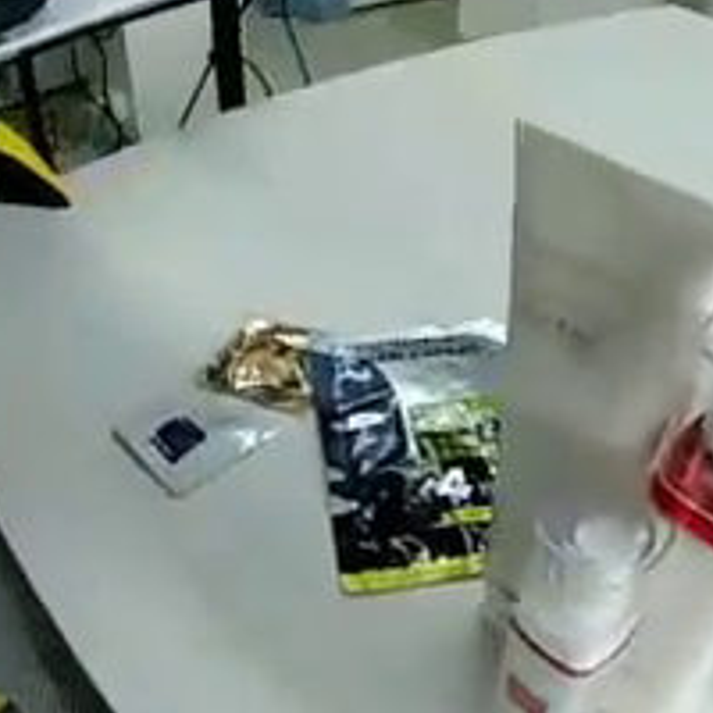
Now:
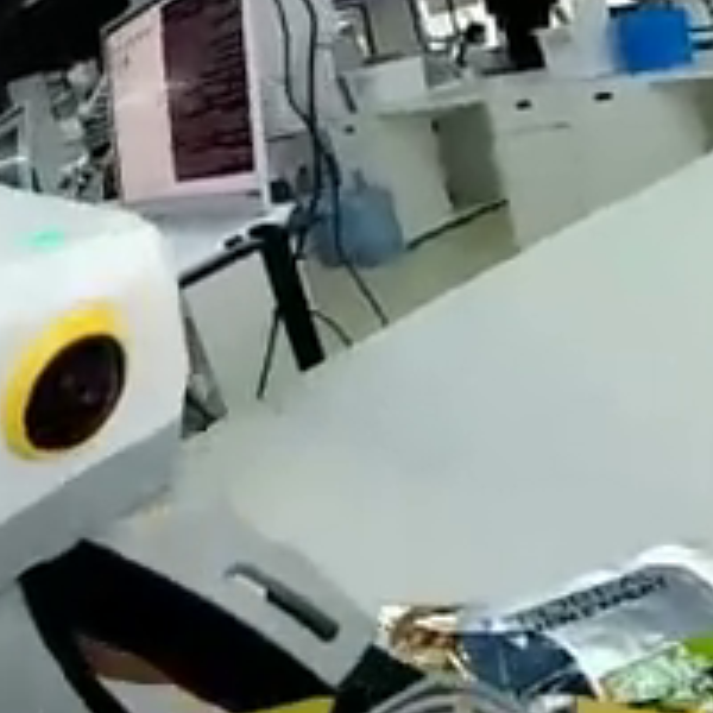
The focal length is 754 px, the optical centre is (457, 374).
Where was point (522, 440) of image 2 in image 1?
[396, 209]
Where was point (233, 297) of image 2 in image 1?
[176, 36]
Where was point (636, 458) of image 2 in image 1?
[487, 246]
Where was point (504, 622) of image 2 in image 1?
[345, 349]
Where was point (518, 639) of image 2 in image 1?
[353, 365]
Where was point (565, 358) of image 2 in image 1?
[455, 149]
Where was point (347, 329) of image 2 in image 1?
[271, 81]
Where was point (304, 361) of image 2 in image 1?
[225, 103]
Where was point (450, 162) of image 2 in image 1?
out of view
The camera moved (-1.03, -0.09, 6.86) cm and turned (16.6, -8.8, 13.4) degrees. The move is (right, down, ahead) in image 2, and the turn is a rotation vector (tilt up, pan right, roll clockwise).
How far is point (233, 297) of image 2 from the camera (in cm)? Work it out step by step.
Same point in image 1: (176, 36)
Lens distortion: too large to triangulate
Estimated depth ≈ 211.7 cm
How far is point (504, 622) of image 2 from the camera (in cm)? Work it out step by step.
Same point in image 1: (345, 349)
Lens distortion: too large to triangulate
Estimated depth ≈ 31.3 cm
